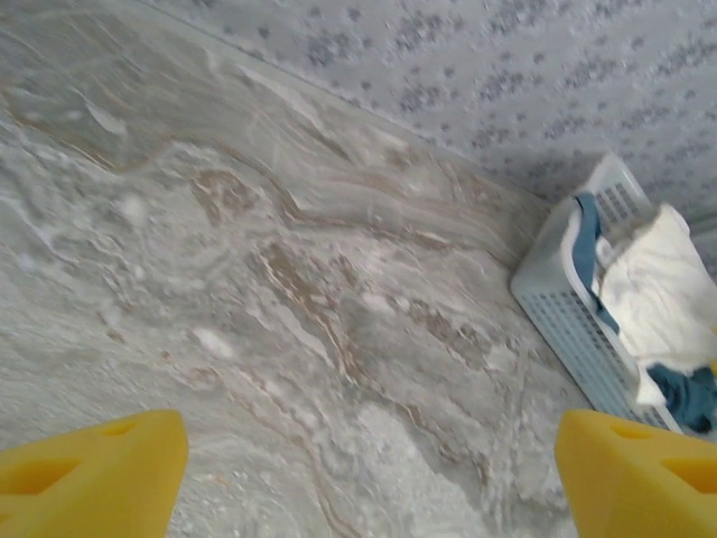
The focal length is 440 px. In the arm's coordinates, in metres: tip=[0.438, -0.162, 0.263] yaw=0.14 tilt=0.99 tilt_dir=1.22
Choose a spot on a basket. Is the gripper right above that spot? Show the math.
Basket: at (546, 286)
Going straight down, the gripper lands at: (148, 441)
Error right in the image ~ 0.356 m
Error up in the image ~ 0.156 m
Image right, in the arm's axes = (cos(yaw), sin(yaw)) = (cos(0.14), sin(0.14)) = (0.990, 0.140)
Image up, in the arm's axes = (-sin(yaw), cos(yaw)) = (-0.140, 0.990)
Move = error right * image right + error up * image up = 0.356 * (0.990, 0.140) + 0.156 * (-0.140, 0.990) = (0.331, 0.204) m
Goal = tip + move = (0.438, -0.162) + (0.331, 0.204) = (0.769, 0.042) m
Length of the move = sqrt(0.331**2 + 0.204**2) = 0.389 m
Lined up (within 0.02 m)? 0.389 >= 0.02, so no
